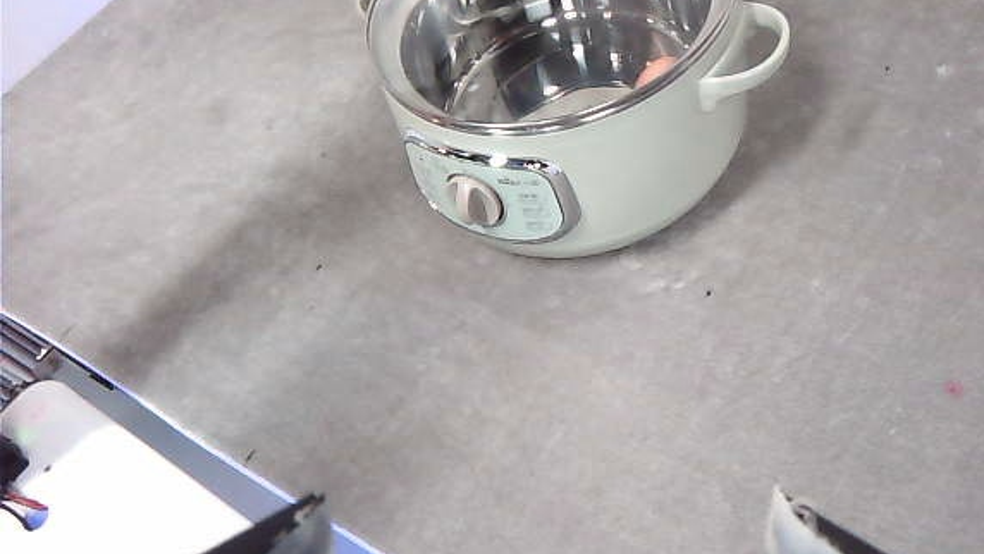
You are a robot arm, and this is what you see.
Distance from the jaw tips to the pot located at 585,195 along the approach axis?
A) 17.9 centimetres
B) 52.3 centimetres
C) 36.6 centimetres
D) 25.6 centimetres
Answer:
C
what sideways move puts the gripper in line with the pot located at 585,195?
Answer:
right 1.4 centimetres
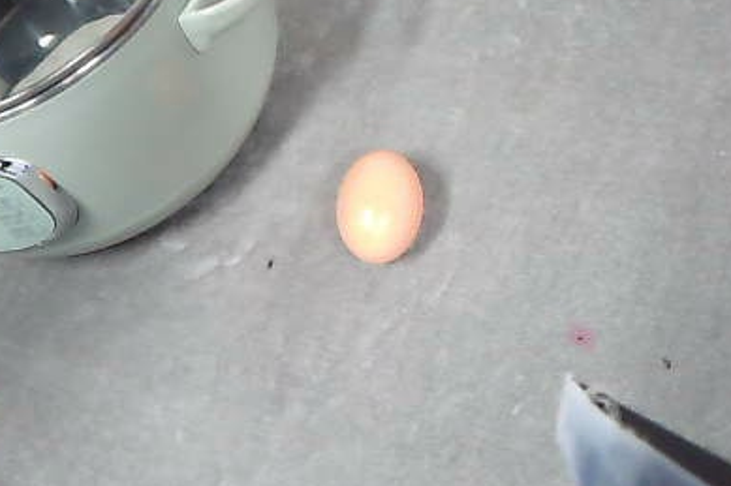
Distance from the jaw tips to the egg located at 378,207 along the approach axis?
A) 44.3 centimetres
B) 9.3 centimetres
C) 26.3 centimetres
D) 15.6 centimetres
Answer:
C
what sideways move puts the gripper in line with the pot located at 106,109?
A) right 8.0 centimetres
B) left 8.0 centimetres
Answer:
B
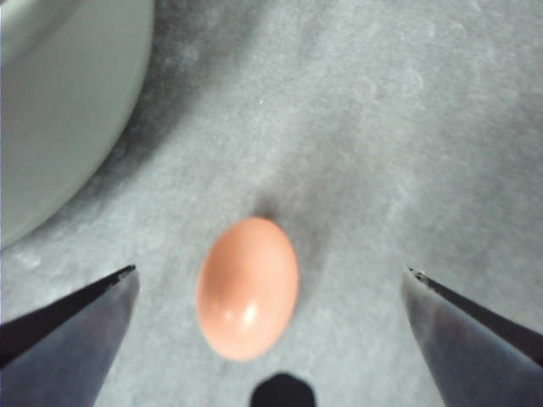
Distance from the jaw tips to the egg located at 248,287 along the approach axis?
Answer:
1.3 centimetres
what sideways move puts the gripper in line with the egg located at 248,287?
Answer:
left 1.2 centimetres
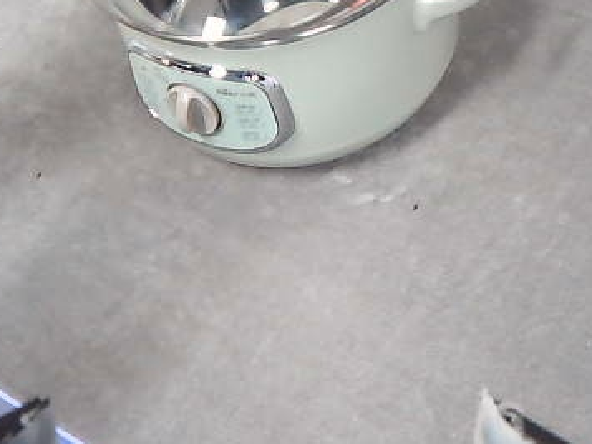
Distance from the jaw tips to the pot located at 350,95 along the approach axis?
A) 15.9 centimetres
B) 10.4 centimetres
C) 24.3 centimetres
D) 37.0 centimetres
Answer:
D
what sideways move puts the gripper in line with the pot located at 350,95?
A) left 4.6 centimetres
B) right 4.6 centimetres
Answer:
B
